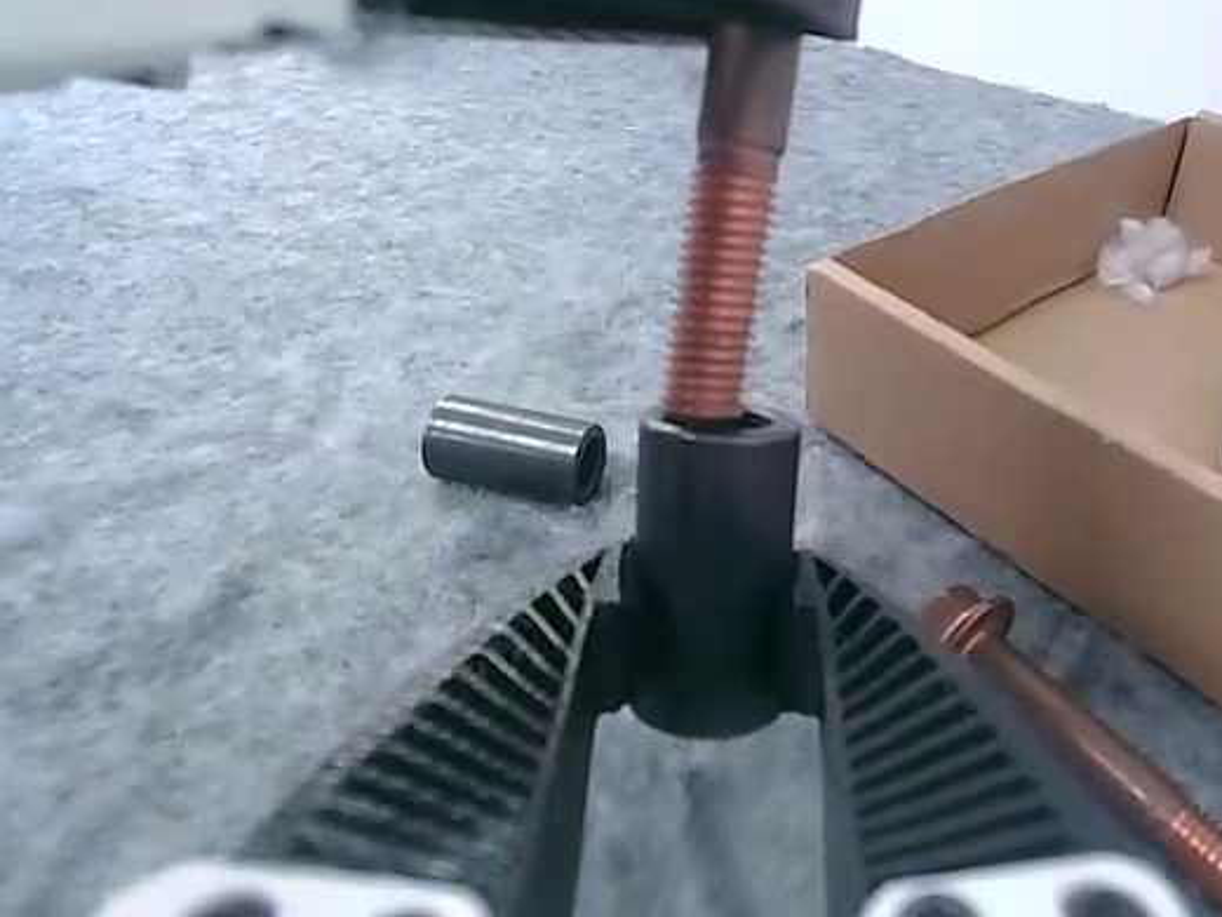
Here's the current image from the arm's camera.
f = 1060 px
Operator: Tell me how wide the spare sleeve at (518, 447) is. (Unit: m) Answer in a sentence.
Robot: A grasp on the spare sleeve at (518, 447) requires a jaw opening of about 0.016 metres.
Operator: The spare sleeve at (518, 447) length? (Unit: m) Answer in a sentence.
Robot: The actual length of the spare sleeve at (518, 447) is close to 0.036 metres.
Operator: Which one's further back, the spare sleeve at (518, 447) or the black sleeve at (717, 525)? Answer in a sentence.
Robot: Between the spare sleeve at (518, 447) and the black sleeve at (717, 525), the more distant from the lens is the spare sleeve.
